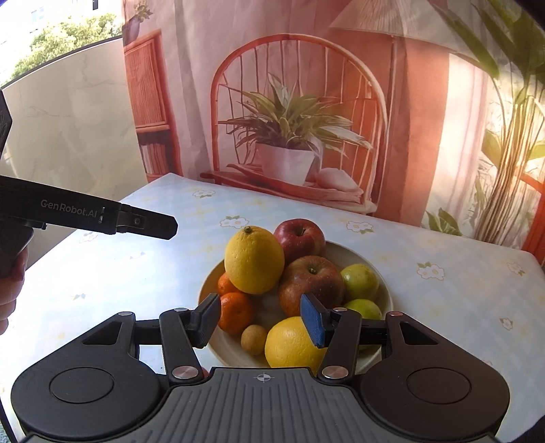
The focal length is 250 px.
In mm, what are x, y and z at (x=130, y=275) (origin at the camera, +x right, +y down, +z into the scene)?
(-180, 51, 314)

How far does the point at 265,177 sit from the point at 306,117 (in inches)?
7.25

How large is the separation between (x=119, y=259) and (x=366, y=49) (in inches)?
21.42

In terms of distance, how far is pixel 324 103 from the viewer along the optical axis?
43.1 cm

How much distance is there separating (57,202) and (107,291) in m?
0.236

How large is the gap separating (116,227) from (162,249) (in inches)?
9.36

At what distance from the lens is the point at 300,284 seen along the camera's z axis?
209 millimetres

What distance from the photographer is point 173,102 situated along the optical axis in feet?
1.906

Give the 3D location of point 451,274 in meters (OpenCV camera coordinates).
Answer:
(0.261, 0.051, 0.275)

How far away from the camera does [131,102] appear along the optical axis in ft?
2.093

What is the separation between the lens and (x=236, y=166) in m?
0.626

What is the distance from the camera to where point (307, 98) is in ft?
1.441

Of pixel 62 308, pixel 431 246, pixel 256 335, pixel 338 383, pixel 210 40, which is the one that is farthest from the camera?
pixel 210 40

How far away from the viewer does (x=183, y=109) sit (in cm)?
58.4

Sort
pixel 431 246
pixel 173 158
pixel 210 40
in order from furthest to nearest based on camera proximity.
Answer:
pixel 173 158 → pixel 210 40 → pixel 431 246

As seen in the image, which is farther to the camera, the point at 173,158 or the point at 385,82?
the point at 173,158

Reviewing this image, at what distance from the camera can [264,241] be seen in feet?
0.700

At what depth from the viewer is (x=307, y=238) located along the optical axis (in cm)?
26.4

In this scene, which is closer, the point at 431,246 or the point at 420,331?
the point at 420,331

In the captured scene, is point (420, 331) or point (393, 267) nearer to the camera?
point (420, 331)

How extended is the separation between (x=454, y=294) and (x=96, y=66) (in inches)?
46.55

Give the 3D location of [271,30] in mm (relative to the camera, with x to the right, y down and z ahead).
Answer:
(20, -409, 379)

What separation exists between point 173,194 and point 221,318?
1.208 feet
